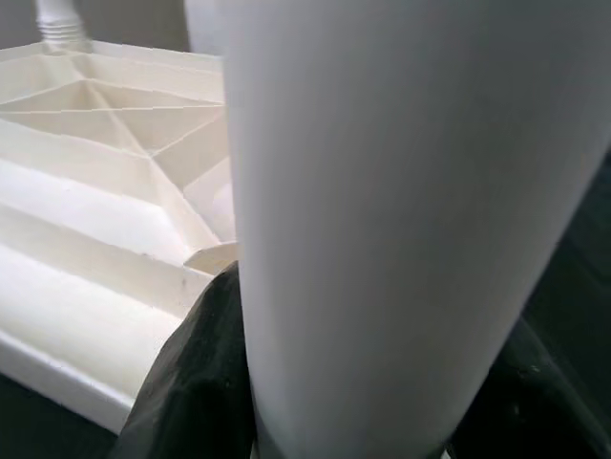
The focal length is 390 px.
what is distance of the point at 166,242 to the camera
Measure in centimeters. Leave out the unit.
18.8
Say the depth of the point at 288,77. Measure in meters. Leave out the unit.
0.045
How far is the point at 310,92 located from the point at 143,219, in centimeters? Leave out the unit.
18.6
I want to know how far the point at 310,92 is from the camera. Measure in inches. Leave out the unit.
1.8
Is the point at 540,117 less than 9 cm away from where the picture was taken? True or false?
true
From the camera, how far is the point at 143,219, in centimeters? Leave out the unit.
20.9
